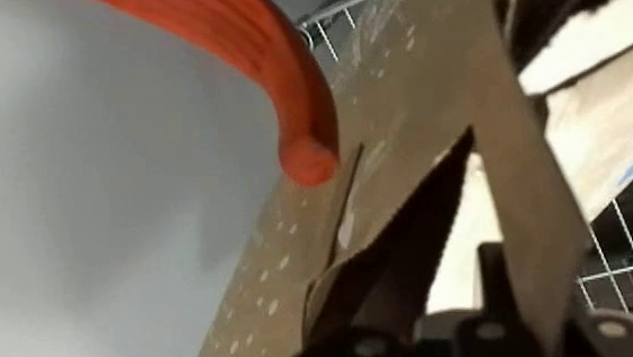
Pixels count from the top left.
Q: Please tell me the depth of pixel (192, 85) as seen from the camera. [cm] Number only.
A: 83.7
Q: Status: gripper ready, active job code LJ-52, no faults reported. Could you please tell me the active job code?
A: The active job code is LJ-52.
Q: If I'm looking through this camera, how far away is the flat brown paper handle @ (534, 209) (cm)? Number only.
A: 13.7
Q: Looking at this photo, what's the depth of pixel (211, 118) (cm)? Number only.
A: 85.8
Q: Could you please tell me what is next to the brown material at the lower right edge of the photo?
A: A white wire grid
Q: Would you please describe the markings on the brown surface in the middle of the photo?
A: It has scattered pale spots and flecks on it.
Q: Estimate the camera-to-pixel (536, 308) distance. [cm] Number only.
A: 13.3
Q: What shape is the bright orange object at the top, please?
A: It is a long rod that bends downward like a hook.
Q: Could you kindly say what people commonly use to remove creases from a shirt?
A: A clothes iron
